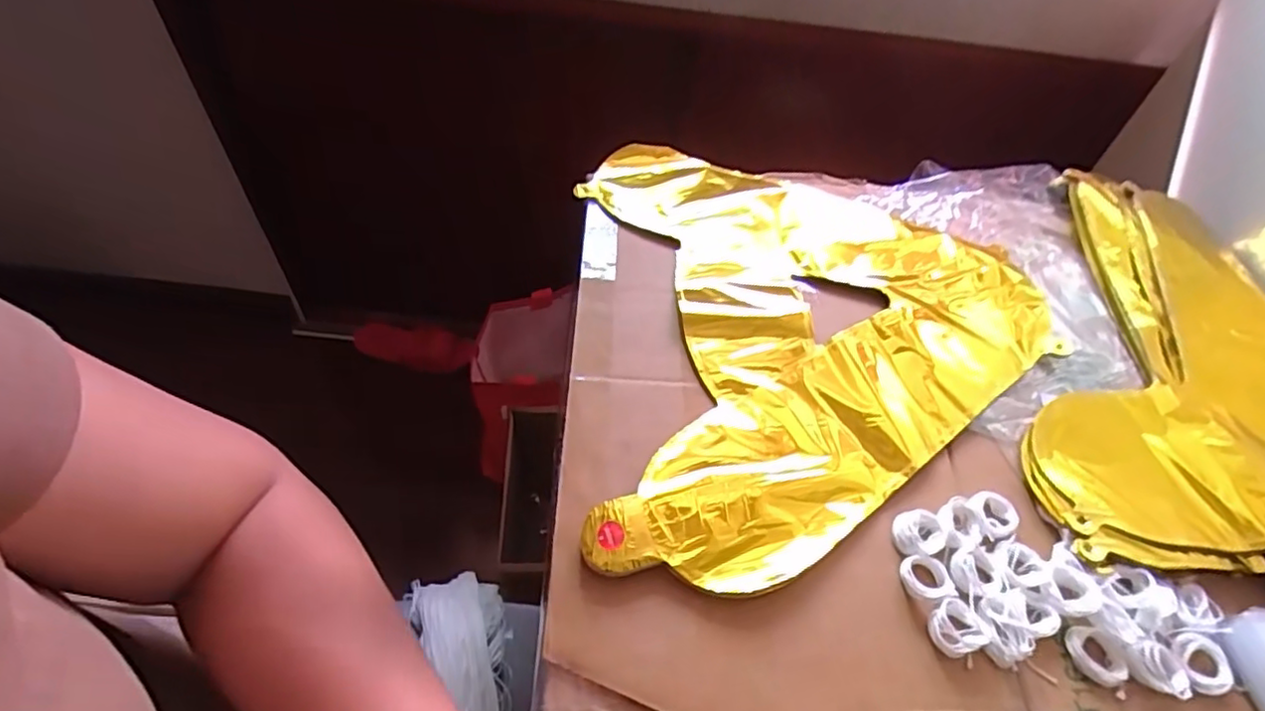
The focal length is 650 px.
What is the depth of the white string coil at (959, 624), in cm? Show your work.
Edges: (938, 605), (980, 649)
Physical size ≈ 3.2 cm
Size in the image = sqrt((980 - 938)^2 + (649 - 605)^2) = 61 px
Depth = focal length * physical size / size in the image = 650 * 3.2 / 61 = 34.1 cm
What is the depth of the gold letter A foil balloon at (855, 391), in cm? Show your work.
Edges: (586, 561), (1046, 304)
Physical size ≈ 38.4 cm
Size in the image = sqrt((1046 - 586)^2 + (561 - 304)^2) = 527 px
Depth = focal length * physical size / size in the image = 650 * 38.4 / 527 = 47.4 cm
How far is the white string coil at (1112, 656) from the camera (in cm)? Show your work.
Edges: (1074, 625), (1117, 687)
Physical size ≈ 4.0 cm
Size in the image = sqrt((1117 - 1074)^2 + (687 - 625)^2) = 75 px
Depth = focal length * physical size / size in the image = 650 * 4.0 / 75 = 34.7 cm
